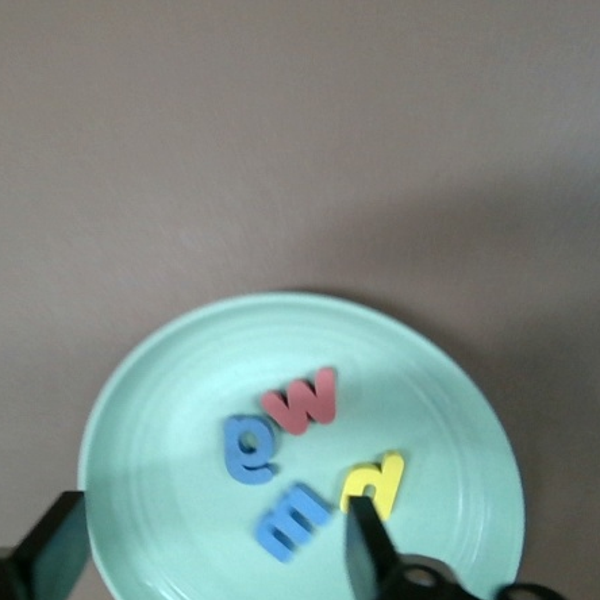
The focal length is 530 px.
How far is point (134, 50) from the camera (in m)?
0.241
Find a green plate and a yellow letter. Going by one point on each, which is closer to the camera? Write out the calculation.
Green plate: at (181, 560), depth: about 26.9 cm
Yellow letter: at (385, 479), depth: about 23.9 cm
Compare the depths: 23.9 < 26.9
Closer to the camera: yellow letter
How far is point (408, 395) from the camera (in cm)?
23.2
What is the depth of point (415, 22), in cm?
21.7
